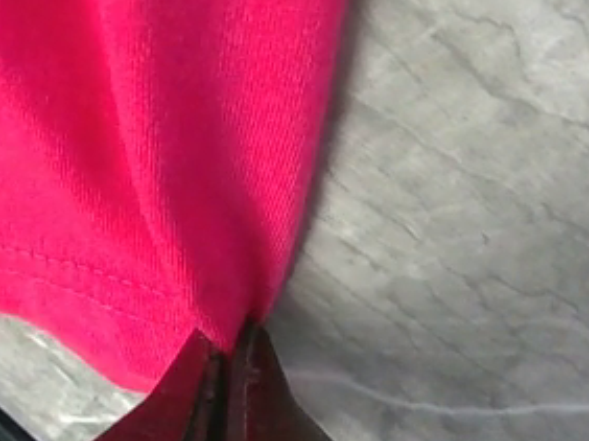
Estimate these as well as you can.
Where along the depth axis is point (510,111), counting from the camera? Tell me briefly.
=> It's roughly 9.9 cm from the lens.
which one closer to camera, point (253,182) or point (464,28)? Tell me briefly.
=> point (464,28)
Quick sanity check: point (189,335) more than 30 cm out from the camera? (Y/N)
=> N
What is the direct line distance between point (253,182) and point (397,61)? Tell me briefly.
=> About 3.0 cm apart.
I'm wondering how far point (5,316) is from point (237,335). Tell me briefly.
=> About 8.2 cm, straight-line.
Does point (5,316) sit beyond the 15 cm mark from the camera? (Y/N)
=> Y
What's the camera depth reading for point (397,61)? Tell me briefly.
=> Estimated at 10.2 cm.
